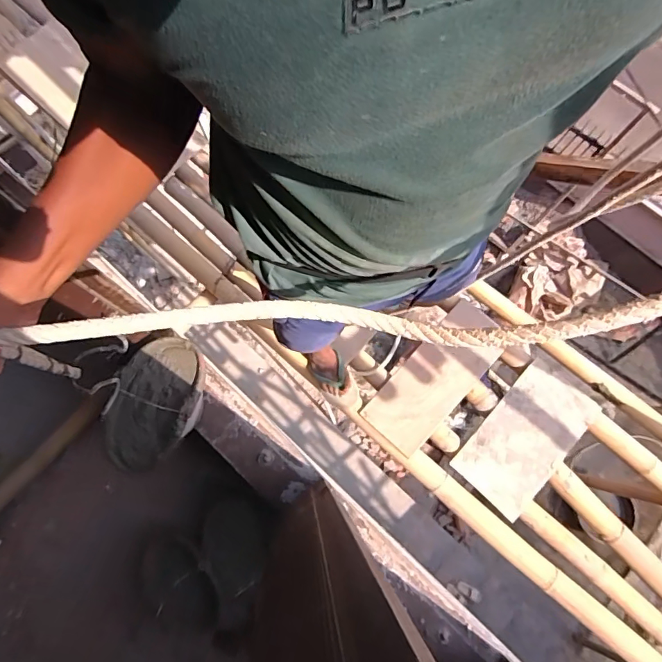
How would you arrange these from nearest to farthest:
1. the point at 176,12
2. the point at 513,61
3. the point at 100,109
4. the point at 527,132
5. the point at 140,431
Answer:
the point at 176,12 → the point at 513,61 → the point at 527,132 → the point at 100,109 → the point at 140,431

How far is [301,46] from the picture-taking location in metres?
0.202

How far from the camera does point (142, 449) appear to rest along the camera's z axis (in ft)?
2.967

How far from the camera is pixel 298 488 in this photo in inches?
42.20

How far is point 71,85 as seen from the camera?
1583mm

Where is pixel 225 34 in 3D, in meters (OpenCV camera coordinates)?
(-0.047, -0.132, 0.198)

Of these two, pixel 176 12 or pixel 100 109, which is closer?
pixel 176 12

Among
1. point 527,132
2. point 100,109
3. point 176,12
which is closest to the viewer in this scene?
point 176,12

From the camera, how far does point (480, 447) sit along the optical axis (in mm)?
1430

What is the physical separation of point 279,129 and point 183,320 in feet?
0.462

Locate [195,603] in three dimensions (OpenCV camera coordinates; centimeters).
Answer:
(-35.6, 70.6, 116.3)

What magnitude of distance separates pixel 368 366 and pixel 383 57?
4.353 feet

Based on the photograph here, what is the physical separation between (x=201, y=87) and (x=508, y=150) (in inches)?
8.00

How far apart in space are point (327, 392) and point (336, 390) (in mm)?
36

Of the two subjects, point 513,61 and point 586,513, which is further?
point 586,513

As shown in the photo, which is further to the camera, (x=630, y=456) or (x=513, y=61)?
(x=630, y=456)

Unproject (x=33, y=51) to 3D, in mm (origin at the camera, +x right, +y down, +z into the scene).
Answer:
(-1050, -982, 1518)

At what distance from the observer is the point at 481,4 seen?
0.641 ft

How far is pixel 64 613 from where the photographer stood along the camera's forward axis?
132.9 centimetres

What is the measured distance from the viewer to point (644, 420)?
1.535m

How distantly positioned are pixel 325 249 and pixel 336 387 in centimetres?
102.2

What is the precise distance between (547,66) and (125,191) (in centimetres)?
36.2

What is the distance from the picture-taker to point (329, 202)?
35.6 cm
